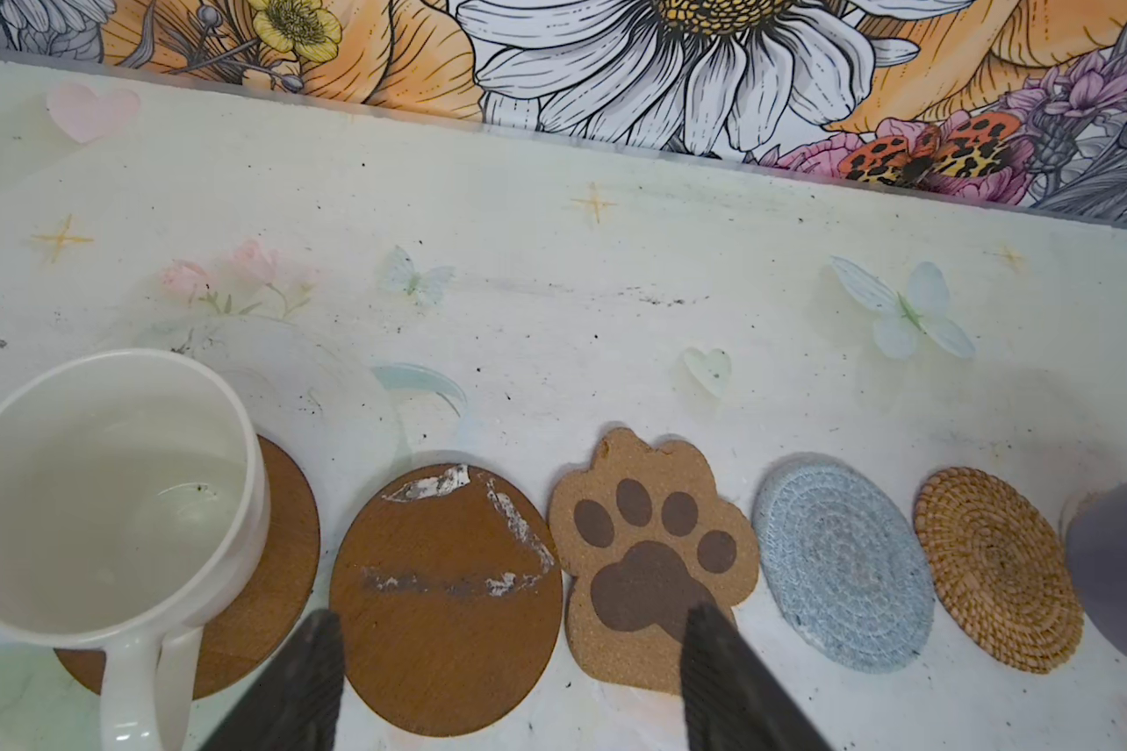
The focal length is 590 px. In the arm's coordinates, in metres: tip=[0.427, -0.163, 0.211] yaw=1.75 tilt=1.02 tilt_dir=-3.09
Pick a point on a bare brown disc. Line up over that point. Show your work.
Bare brown disc: at (443, 600)
Going straight down, the gripper lands at: (425, 672)
Error right in the image ≈ 0.006 m
Error up in the image ≈ 0.027 m
Image right, in the arm's axes = (cos(yaw), sin(yaw)) = (cos(1.75), sin(1.75)) = (-0.178, 0.984)
Image up, in the arm's axes = (-sin(yaw), cos(yaw)) = (-0.984, -0.178)
Move = error right × image right + error up × image up = 0.006 × (-0.178, 0.984) + 0.027 × (-0.984, -0.178) = (-0.028, 0.001) m
Goal = tip + move = (0.427, -0.163) + (-0.028, 0.001) = (0.399, -0.162) m
Length of the move = √((-0.028)² + 0.001²) = 0.028 m
Already lined up (within 0.02 m)? 0.028 ≥ 0.02, so no
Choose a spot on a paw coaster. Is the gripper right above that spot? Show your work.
Paw coaster: at (652, 555)
Going straight down, the gripper lands at: (425, 672)
Error right in the image ≈ 0.114 m
Error up in the image ≈ 0.051 m
Image right, in the arm's axes = (cos(yaw), sin(yaw)) = (cos(1.75), sin(1.75)) = (-0.178, 0.984)
Image up, in the arm's axes = (-sin(yaw), cos(yaw)) = (-0.984, -0.178)
Move = error right × image right + error up × image up = 0.114 × (-0.178, 0.984) + 0.051 × (-0.984, -0.178) = (-0.070, 0.103) m
Goal = tip + move = (0.427, -0.163) + (-0.070, 0.103) = (0.357, -0.060) m
Length of the move = √((-0.070)² + 0.103²) = 0.125 m
Lined up (within 0.02 m)? 0.125 ≥ 0.02, so no
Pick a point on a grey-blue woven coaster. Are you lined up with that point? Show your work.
Grey-blue woven coaster: at (843, 567)
Going straight down, the gripper lands at: (425, 672)
Error right in the image ≈ 0.227 m
Error up in the image ≈ 0.049 m
Image right, in the arm's axes = (cos(yaw), sin(yaw)) = (cos(1.75), sin(1.75)) = (-0.178, 0.984)
Image up, in the arm's axes = (-sin(yaw), cos(yaw)) = (-0.984, -0.178)
Move = error right × image right + error up × image up = 0.227 × (-0.178, 0.984) + 0.049 × (-0.984, -0.178) = (-0.089, 0.215) m
Goal = tip + move = (0.427, -0.163) + (-0.089, 0.215) = (0.338, 0.052) m
Length of the move = √((-0.089)² + 0.215²) = 0.233 m
Lined up (within 0.02 m)? 0.233 ≥ 0.02, so no
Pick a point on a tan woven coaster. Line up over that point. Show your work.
Tan woven coaster: at (1000, 567)
Going straight down, the gripper lands at: (425, 672)
Error right in the image ≈ 0.338 m
Error up in the image ≈ 0.053 m
Image right, in the arm's axes = (cos(yaw), sin(yaw)) = (cos(1.75), sin(1.75)) = (-0.178, 0.984)
Image up, in the arm's axes = (-sin(yaw), cos(yaw)) = (-0.984, -0.178)
Move = error right × image right + error up × image up = 0.338 × (-0.178, 0.984) + 0.053 × (-0.984, -0.178) = (-0.112, 0.323) m
Goal = tip + move = (0.427, -0.163) + (-0.112, 0.323) = (0.315, 0.160) m
Length of the move = √((-0.112)² + 0.323²) = 0.342 m
Already lined up (within 0.02 m)? 0.342 ≥ 0.02, so no
